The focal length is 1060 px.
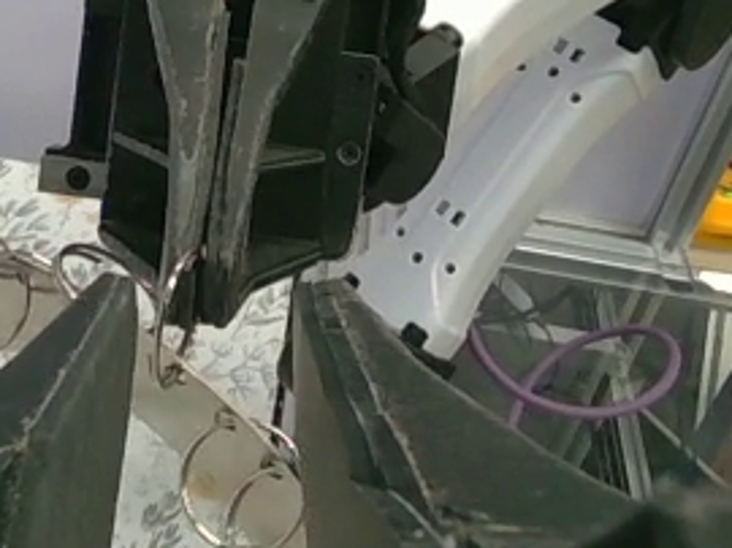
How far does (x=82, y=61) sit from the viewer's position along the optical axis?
0.815 ft

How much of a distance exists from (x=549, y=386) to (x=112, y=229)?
60.0 cm

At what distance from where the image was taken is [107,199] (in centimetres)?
24.2

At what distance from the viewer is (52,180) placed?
0.251 meters

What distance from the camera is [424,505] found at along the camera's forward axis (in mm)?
74

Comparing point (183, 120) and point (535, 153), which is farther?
point (535, 153)

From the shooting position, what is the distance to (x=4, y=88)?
855 millimetres

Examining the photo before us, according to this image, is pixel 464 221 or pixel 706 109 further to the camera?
pixel 706 109

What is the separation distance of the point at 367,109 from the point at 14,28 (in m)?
0.655

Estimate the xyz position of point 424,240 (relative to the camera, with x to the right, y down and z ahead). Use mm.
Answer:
(29, -19, 564)

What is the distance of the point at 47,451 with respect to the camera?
83 mm

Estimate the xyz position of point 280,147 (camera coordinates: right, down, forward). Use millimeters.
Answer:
(-20, -29, 238)

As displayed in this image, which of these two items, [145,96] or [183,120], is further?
[145,96]

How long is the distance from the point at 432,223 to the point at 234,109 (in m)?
0.373

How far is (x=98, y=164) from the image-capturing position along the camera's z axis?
0.246 meters

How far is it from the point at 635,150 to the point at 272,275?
2.266 feet

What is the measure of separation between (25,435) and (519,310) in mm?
786

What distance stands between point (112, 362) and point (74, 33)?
75.9 cm

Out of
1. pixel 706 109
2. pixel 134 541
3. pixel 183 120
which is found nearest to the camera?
pixel 183 120

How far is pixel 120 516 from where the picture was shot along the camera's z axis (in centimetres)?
62.4

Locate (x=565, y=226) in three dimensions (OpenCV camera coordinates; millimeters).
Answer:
(164, -41, 909)

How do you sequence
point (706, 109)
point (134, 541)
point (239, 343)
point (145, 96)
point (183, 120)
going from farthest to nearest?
point (706, 109) > point (239, 343) > point (134, 541) > point (145, 96) > point (183, 120)

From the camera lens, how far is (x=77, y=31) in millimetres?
820
